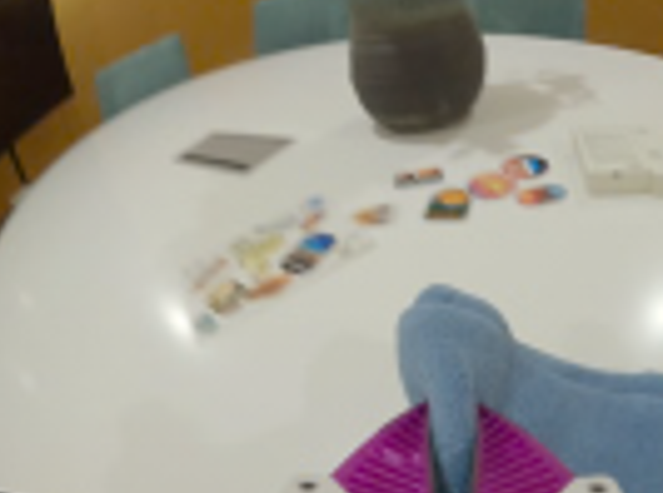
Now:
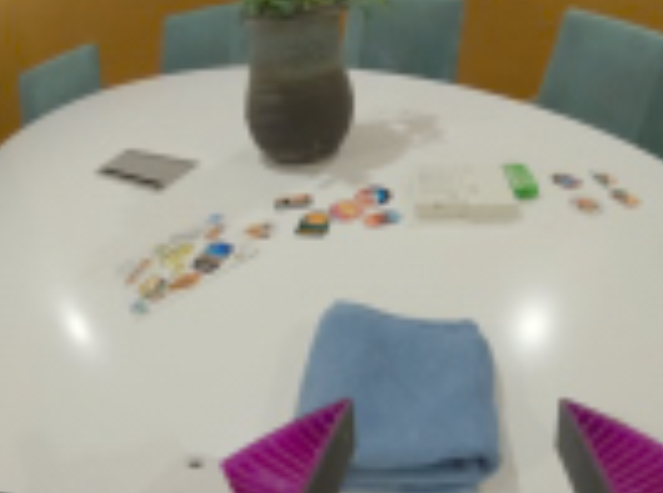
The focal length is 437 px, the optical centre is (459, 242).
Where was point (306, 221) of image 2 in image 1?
[438, 201]
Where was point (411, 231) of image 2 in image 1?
[582, 210]
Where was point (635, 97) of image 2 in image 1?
out of view
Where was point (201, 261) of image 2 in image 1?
[294, 259]
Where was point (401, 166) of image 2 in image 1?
[553, 131]
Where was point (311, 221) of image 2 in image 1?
[445, 201]
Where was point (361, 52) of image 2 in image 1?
[477, 20]
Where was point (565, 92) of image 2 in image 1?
out of view
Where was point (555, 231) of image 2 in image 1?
out of view
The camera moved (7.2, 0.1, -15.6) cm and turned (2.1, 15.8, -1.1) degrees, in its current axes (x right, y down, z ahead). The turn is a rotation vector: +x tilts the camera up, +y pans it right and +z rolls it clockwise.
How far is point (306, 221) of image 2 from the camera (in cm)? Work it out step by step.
Match in image 1: (438, 201)
Lens distortion: small
Without the rotation = (438, 201) rotated by (-2.1, -15.8, 1.1) degrees = (313, 214)
Parallax in x = 313 - 306 = 7 px, too small to triangulate
Depth by eye ≈ 61.5 cm
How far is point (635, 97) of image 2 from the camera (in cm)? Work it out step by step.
Match in image 1: out of view, so can't triangulate
Depth by eye ≈ 119.6 cm
